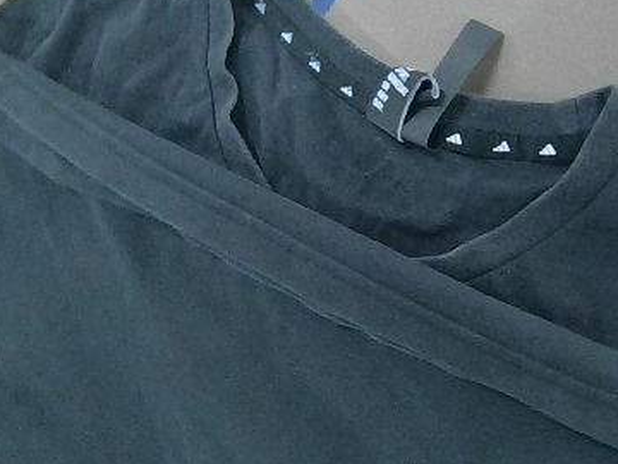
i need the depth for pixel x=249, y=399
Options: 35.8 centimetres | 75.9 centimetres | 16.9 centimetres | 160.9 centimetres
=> 35.8 centimetres
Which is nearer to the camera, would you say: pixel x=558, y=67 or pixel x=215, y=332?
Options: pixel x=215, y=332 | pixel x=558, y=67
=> pixel x=558, y=67
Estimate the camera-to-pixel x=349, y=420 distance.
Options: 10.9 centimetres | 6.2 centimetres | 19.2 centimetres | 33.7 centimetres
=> 33.7 centimetres
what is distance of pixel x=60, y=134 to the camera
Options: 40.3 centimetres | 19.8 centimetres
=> 40.3 centimetres
